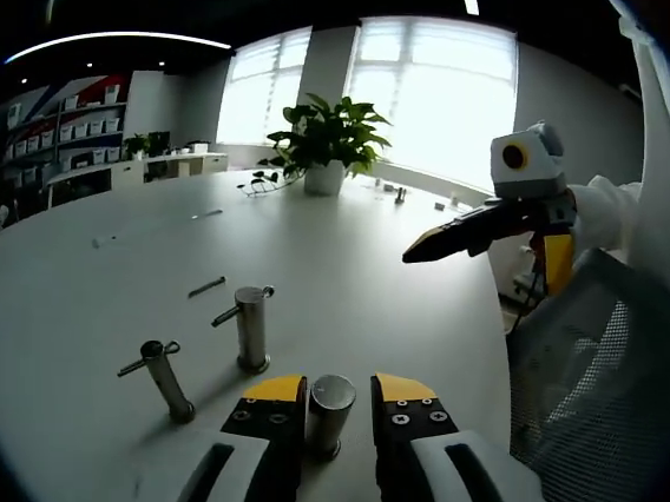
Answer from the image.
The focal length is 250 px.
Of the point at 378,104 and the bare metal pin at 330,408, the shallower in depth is the bare metal pin at 330,408.
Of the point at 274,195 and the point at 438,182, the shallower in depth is the point at 274,195.
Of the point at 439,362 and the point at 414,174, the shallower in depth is the point at 439,362.
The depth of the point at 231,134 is 11.4 feet.
